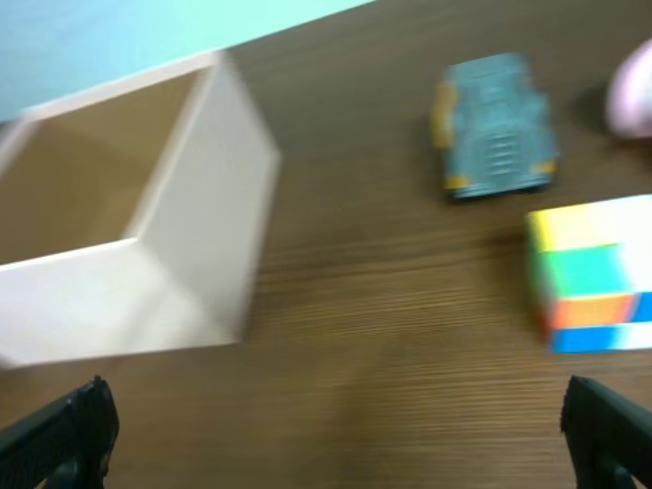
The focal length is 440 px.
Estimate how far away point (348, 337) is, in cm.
25.2
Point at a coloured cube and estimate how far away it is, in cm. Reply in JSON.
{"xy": [624, 280], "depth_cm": 17.2}
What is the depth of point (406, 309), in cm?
25.2
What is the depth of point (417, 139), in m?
0.345
